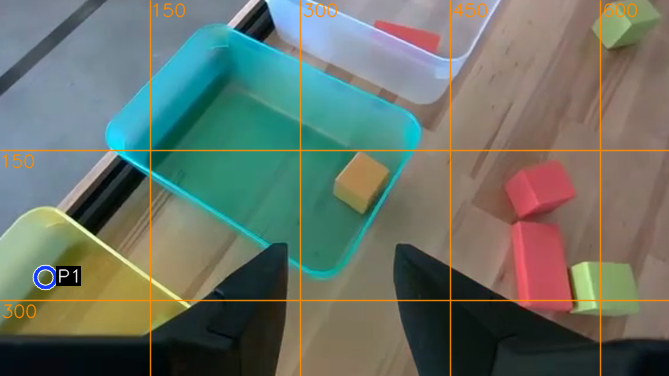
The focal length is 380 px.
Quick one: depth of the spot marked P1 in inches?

10.5 inches

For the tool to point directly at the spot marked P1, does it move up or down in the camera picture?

Down

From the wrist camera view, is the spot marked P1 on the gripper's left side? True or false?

True

